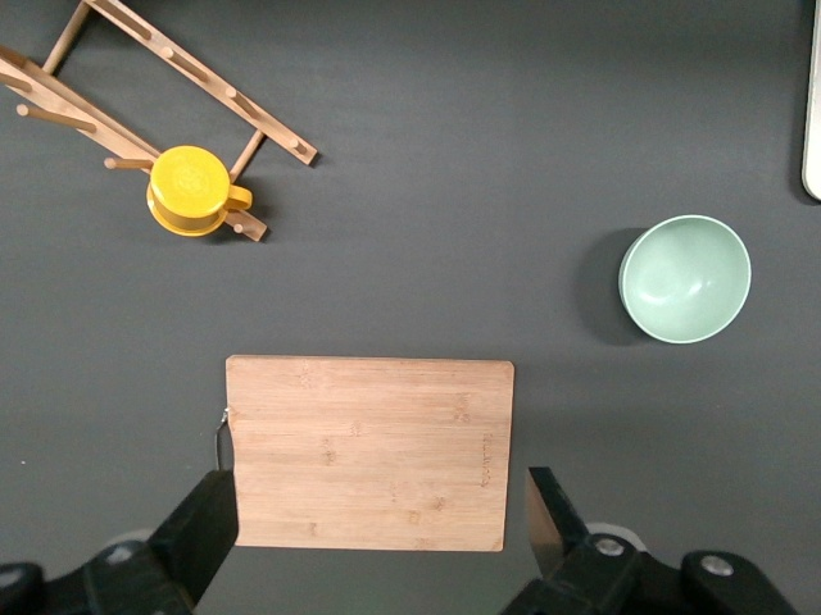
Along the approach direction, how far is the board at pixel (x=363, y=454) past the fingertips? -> around 41.3 centimeters
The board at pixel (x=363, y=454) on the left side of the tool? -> yes
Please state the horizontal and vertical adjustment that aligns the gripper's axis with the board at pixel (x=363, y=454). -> left: 5.0 centimeters, then down: 14.2 centimeters
